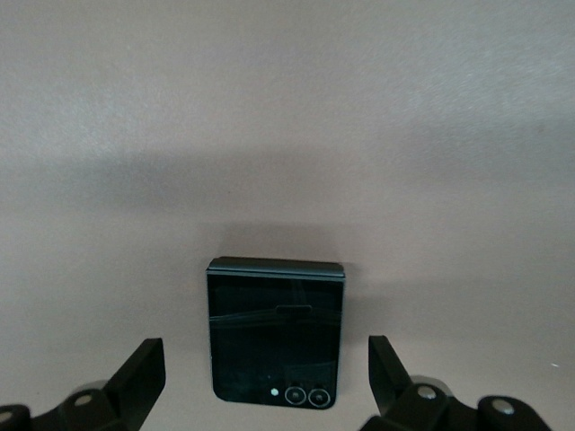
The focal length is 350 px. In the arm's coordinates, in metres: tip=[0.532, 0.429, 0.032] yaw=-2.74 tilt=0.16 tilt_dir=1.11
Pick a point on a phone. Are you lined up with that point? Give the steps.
Phone: at (274, 333)
Spot straight below the gripper: (272, 325)
Offset right in the picture ≈ 0.000 m
Offset up in the picture ≈ -0.004 m
Picture right, in the arm's axes = (cos(yaw), sin(yaw)) = (cos(-2.74), sin(-2.74)) = (-0.920, -0.391)
Picture up, in the arm's axes = (-sin(yaw), cos(yaw)) = (0.391, -0.920)
Move = offset right × picture right + offset up × picture up = 0.000 × (-0.920, -0.391) + (-0.004) × (0.391, -0.920) = (-0.002, 0.004) m
Goal = tip + move = (0.532, 0.429) + (-0.002, 0.004) = (0.530, 0.433) m
Distance to move = √((-0.002)² + 0.004²) = 0.004 m
Lined up (within 0.02 m)? 0.004 < 0.02, so yes
